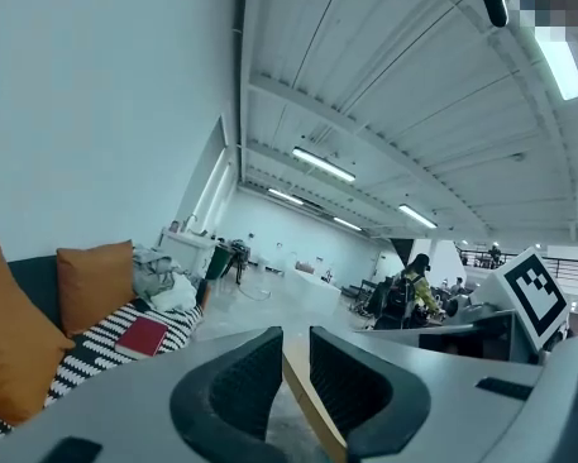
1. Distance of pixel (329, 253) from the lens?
Close to 4404 mm.
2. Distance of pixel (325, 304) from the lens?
Close to 3457 mm.
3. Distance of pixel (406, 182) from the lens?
Close to 3017 mm.
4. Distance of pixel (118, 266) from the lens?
Close to 816 mm.
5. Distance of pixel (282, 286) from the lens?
Close to 4247 mm.
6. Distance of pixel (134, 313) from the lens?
Close to 873 mm.
